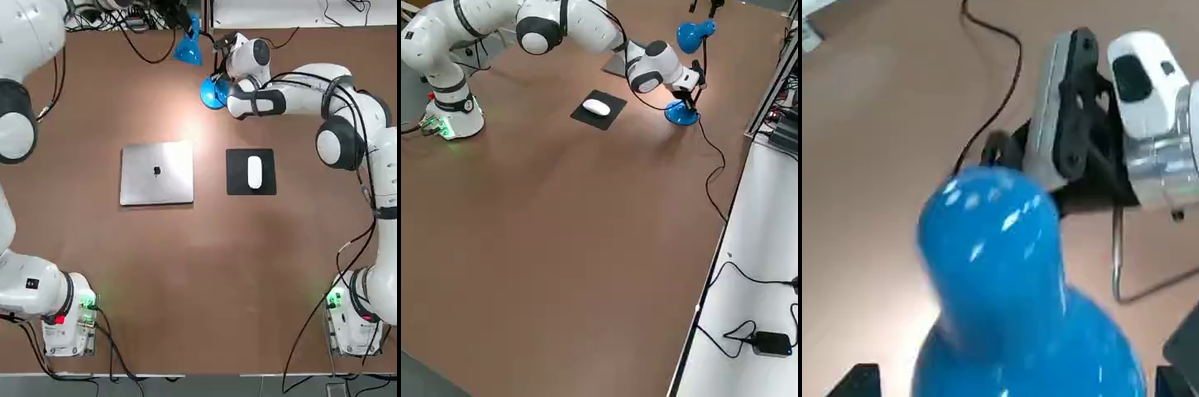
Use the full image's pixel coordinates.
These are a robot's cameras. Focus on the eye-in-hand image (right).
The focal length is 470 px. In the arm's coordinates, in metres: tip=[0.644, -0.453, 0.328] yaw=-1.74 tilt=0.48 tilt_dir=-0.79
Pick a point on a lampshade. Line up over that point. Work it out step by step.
Lampshade: at (1020, 348)
Going straight down, the gripper lands at: (1021, 371)
Gap right in the image: about -0.002 m
Gap up in the image: about 0.008 m
Image right, in the arm's axes = (cos(yaw), sin(yaw)) = (cos(-1.74), sin(-1.74)) = (-0.168, -0.986)
Image up, in the arm's axes = (-sin(yaw), cos(yaw)) = (0.986, -0.168)
Move = gap right * image right + gap up * image up = -0.002 * (-0.168, -0.986) + 0.008 * (0.986, -0.168) = (0.008, 0.001) m
Goal = tip + move = (0.644, -0.453) + (0.008, 0.001) = (0.652, -0.452) m
Distance to move = sqrt(0.008^2 + 0.001^2) = 0.008 m
Already lined up (within 0.02 m)? 0.008 < 0.02, so yes
